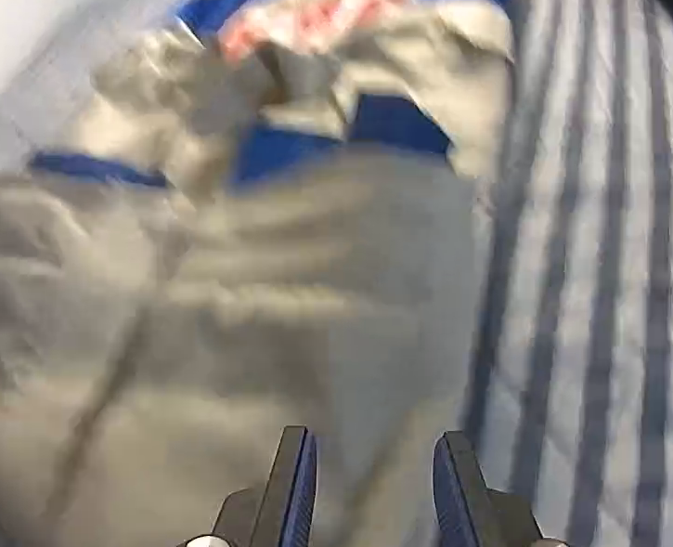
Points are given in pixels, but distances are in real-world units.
### Give an estimate of the distance between the spot at (579, 273) and the spot at (564, 123). Use a full sentence.
The distance of the spot at (579, 273) from the spot at (564, 123) is about 10.5 cm.

### Let me know the depth of the spot at (52, 100). Use a full sentence.
The spot at (52, 100) is at a depth of 54.5 cm.

### Which is closer to the camera if you compare the spot at (484, 366) and the spot at (114, 121)? Use a full sentence.
Of the two, the spot at (484, 366) and the spot at (114, 121), the one nearest the camera is the spot at (484, 366).

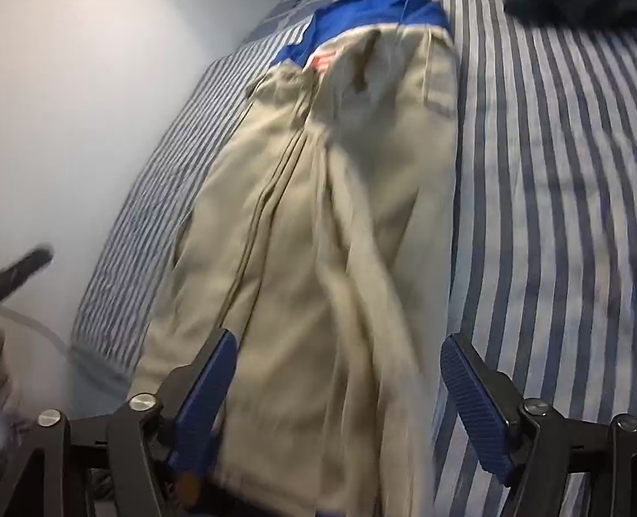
### Give an estimate of the distance between the spot at (511, 419) and the spot at (393, 26). Use a full sentence.
The distance of the spot at (511, 419) from the spot at (393, 26) is about 55.1 cm.

### Let me know the depth of the spot at (456, 352). Use a full sentence.
The spot at (456, 352) is at a depth of 10.0 cm.

### Which is closer to the camera if you compare the spot at (493, 137) and the spot at (393, 26)? Use a full sentence.
Of the two, the spot at (493, 137) and the spot at (393, 26), the one nearest the camera is the spot at (493, 137).

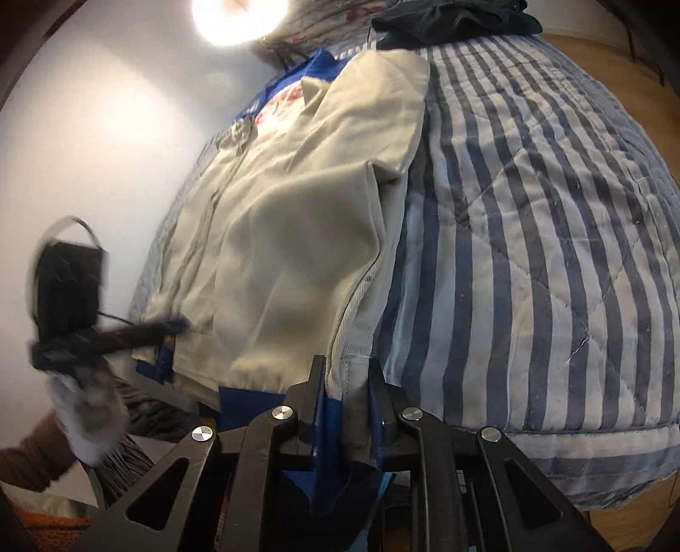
### Give an estimate of the distance between the spot at (361, 318) and the spot at (174, 373). Use a full sentence.
The distance of the spot at (361, 318) from the spot at (174, 373) is about 27.2 cm.

### Let me know the depth of the spot at (361, 318). Use a full sentence.
The spot at (361, 318) is at a depth of 12.5 cm.

### Which is closer to the camera if you compare the spot at (301, 416) and the spot at (389, 197)? Use a full sentence.
Of the two, the spot at (301, 416) and the spot at (389, 197), the one nearest the camera is the spot at (301, 416).

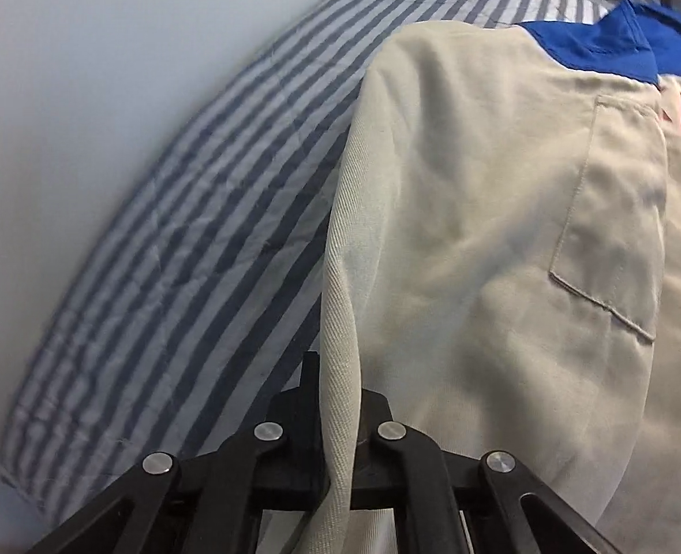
### Give an estimate of the distance between the spot at (34, 281) and the spot at (210, 340). Use a full sentence.
The distance of the spot at (34, 281) from the spot at (210, 340) is about 21.4 cm.

### Let me know the depth of the spot at (210, 340). Use a full sentence.
The spot at (210, 340) is at a depth of 20.1 cm.

### Which is closer to the camera if you compare the spot at (187, 479) and the spot at (34, 281)? Use a full sentence.
Of the two, the spot at (187, 479) and the spot at (34, 281), the one nearest the camera is the spot at (187, 479).

